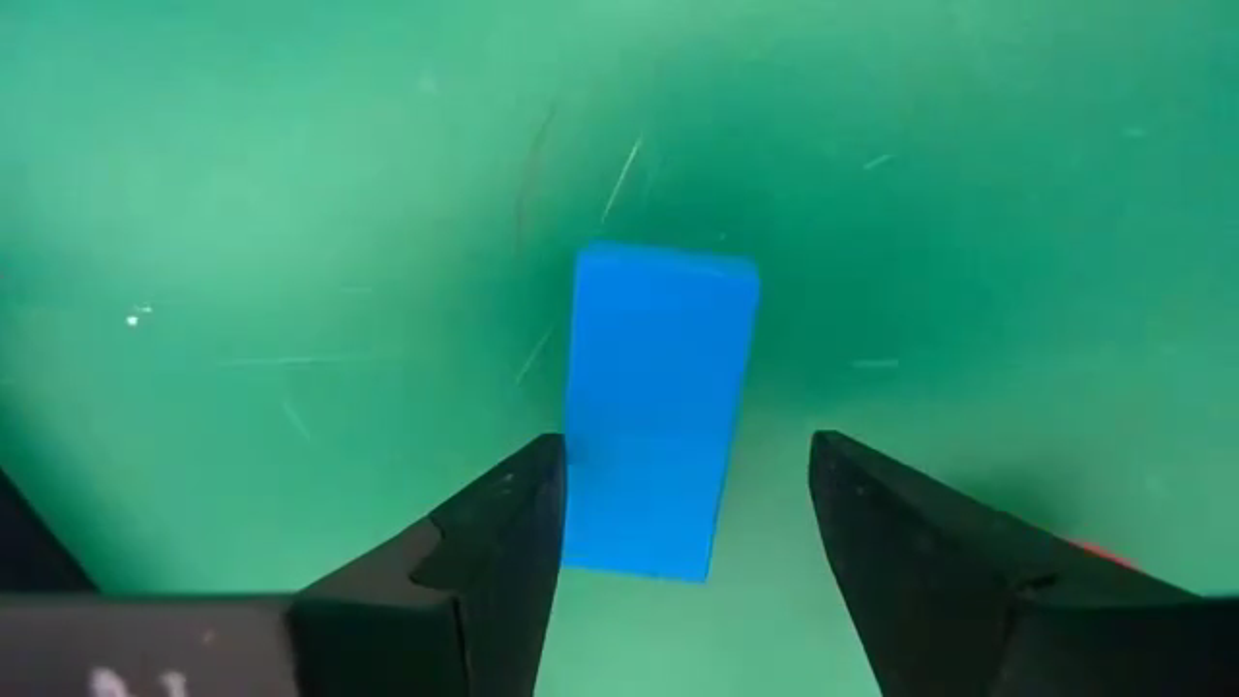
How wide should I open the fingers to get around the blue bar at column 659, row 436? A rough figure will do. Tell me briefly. Close to 3 centimetres.
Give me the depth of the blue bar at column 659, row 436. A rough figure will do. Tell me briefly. Maybe 10 centimetres.
